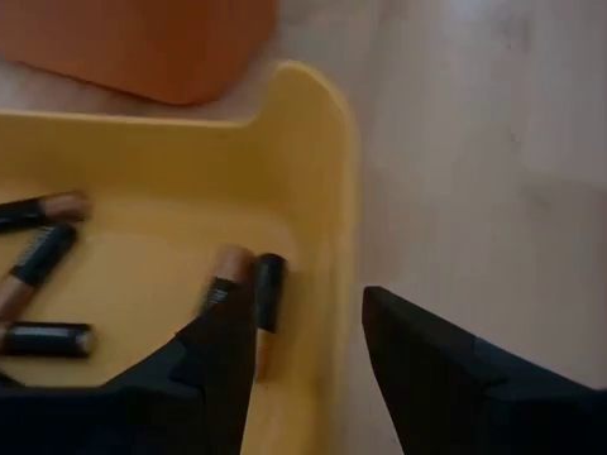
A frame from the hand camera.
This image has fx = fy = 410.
What's the distance from my viewpoint to the batteries at pixel (29, 258) in millimetres? A rough figure will do. Tell me briefly. It's about 175mm away.
does the gripper need to shift right to line up with the batteries at pixel (29, 258)
(Y/N) N
